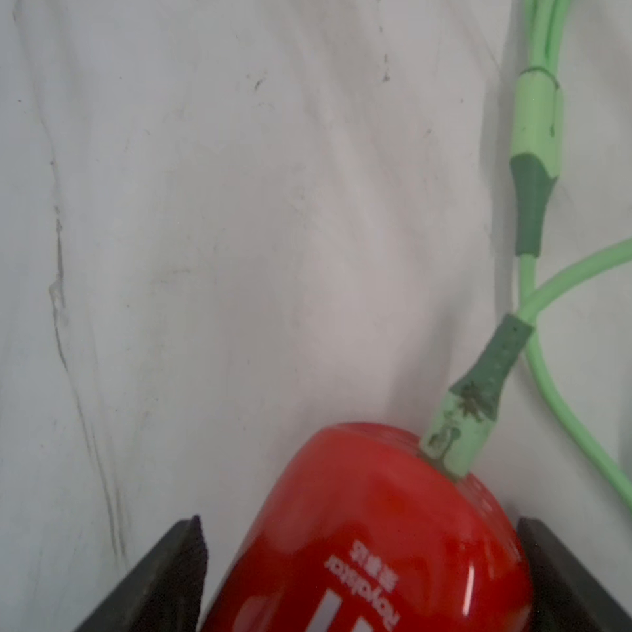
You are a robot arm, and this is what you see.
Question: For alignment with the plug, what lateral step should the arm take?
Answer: 2.0 cm to the right

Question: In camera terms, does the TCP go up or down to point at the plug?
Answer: up

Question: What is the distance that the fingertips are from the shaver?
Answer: 2.3 cm

